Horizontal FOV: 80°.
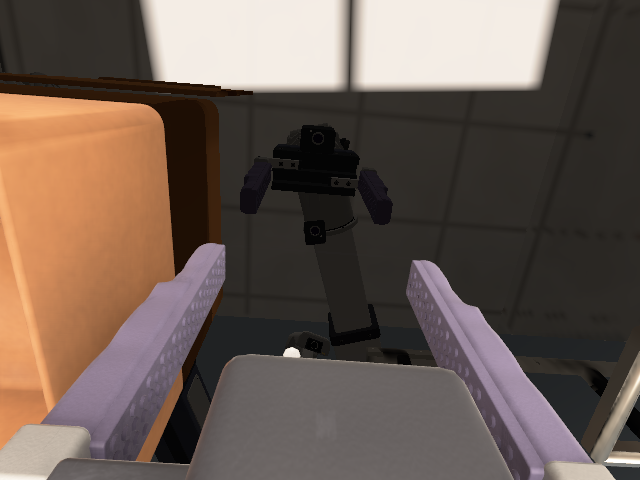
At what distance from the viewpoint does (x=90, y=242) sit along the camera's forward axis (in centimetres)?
12.8

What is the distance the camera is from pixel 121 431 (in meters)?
0.077

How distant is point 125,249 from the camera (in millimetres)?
154

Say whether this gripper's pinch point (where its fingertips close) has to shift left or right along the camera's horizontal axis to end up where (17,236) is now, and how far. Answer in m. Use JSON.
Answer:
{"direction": "left", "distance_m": 0.075}

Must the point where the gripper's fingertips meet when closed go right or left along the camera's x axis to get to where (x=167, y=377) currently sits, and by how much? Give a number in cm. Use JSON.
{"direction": "left", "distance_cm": 4.0}

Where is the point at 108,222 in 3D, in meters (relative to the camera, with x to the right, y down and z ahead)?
(-0.078, -0.006, 0.139)

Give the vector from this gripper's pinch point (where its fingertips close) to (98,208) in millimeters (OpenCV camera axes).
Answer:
(-76, -24, -36)

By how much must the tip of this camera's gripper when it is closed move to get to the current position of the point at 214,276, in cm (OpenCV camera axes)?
(-4.0, 0.1, -2.0)

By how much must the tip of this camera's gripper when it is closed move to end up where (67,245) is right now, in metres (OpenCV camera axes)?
(-0.076, -0.011, -0.052)

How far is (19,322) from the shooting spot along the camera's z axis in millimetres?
227

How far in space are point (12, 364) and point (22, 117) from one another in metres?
0.207

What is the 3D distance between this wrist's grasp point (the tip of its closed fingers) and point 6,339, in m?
0.205

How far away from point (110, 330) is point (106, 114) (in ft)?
0.268

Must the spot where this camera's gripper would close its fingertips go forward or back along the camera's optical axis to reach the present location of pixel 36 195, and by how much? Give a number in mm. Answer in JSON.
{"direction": "back", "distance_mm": 67}

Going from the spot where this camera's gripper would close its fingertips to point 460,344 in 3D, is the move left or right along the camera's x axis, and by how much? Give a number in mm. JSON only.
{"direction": "right", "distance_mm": 42}

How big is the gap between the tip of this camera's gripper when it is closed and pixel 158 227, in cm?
8.3

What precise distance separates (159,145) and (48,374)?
110 millimetres

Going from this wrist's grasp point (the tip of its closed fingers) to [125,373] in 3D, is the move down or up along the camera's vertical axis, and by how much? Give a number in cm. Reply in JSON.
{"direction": "down", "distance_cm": 1.7}

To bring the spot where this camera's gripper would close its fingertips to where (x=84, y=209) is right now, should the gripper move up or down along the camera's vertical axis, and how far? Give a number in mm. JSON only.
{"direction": "up", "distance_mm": 23}

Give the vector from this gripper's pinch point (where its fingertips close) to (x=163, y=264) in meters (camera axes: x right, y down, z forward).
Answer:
(-0.080, 0.000, 0.029)
